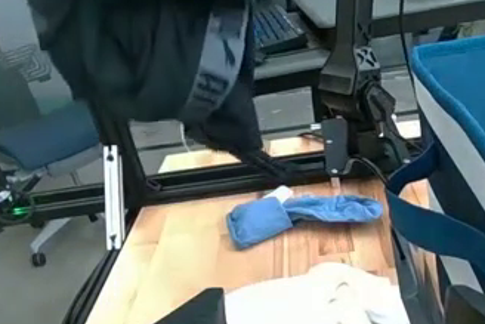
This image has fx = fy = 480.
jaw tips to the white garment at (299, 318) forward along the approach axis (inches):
12
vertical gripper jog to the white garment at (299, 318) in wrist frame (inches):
7 down
